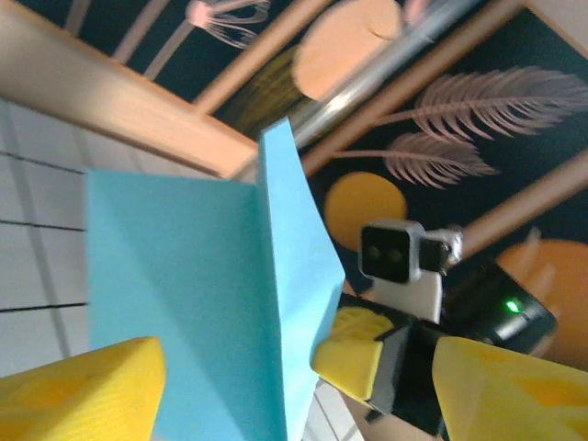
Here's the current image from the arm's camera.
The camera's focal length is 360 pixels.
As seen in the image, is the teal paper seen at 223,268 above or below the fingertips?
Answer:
above
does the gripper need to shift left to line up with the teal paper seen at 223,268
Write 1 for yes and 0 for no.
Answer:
1
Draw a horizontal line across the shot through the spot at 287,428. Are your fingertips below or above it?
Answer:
above
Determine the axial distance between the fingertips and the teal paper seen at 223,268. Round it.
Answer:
4 inches
